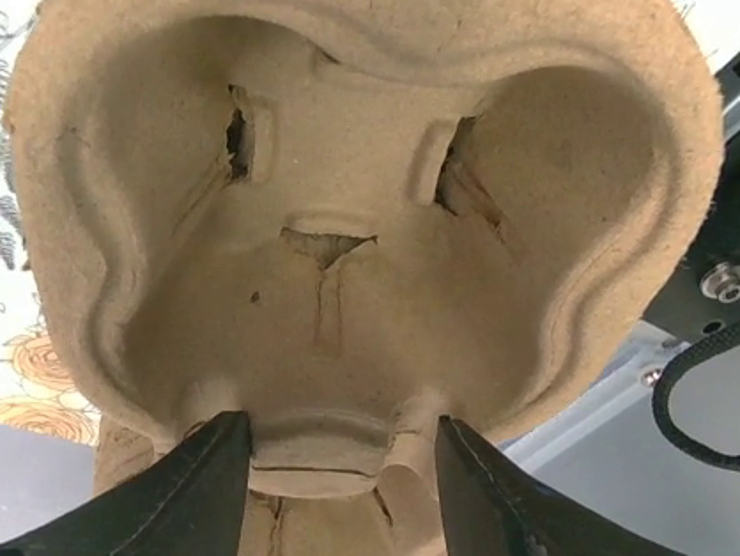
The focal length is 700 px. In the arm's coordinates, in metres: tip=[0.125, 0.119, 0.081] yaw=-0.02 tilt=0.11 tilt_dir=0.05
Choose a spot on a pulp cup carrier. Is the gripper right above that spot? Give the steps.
Pulp cup carrier: at (363, 270)
Where the gripper would land: (341, 421)
Offset right in the picture ≈ 0.008 m
Offset up in the picture ≈ 0.014 m
Picture right, in the arm's axes = (cos(yaw), sin(yaw)) = (cos(-0.02), sin(-0.02)) = (1.000, -0.020)
Picture up, in the arm's axes = (-sin(yaw), cos(yaw)) = (0.020, 1.000)
Move = offset right · picture right + offset up · picture up = 0.008 · (1.000, -0.020) + 0.014 · (0.020, 1.000) = (0.008, 0.014) m
Goal = tip + move = (0.125, 0.119) + (0.008, 0.014) = (0.133, 0.133) m
Length of the move = √(0.008² + 0.014²) = 0.016 m
Lined up (within 0.02 m)? 0.016 < 0.02, so yes
